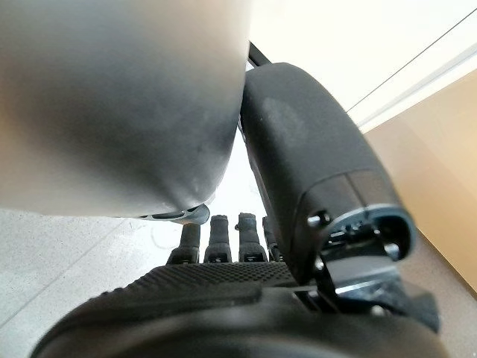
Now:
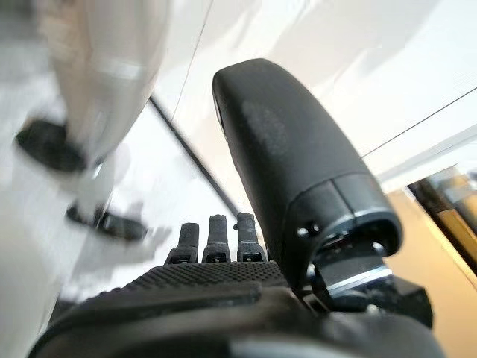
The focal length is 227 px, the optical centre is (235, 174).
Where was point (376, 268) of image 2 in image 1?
on the gripper
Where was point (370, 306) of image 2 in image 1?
on the gripper
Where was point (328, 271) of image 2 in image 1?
on the gripper
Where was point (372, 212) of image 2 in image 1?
on the gripper
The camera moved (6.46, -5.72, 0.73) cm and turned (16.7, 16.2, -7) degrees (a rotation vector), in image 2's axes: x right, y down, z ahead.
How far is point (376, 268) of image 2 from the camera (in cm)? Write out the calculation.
In image 1: it moves with the camera, so can't triangulate
Estimated depth: about 4.7 cm
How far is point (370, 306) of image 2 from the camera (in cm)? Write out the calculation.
In image 1: it moves with the camera, so can't triangulate
Estimated depth: about 4.7 cm
